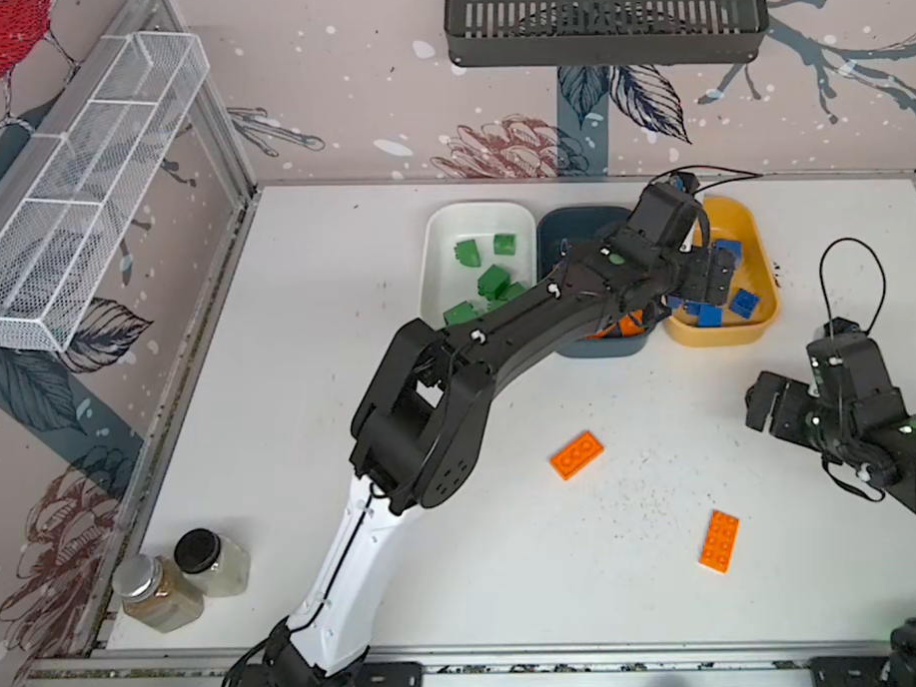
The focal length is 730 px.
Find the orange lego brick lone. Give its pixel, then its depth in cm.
(722, 530), 85.6 cm
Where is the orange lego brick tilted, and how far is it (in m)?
(583, 449), 0.920 m
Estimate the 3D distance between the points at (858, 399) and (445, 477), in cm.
38.2
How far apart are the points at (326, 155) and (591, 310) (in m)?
0.736
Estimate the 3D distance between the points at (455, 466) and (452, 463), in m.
0.007
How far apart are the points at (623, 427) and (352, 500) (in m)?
0.430
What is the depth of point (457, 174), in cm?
126.9
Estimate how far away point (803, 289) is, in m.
1.086
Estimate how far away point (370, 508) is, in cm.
58.9
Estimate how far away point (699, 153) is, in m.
1.245
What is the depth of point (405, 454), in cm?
56.6
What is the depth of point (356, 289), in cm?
109.9
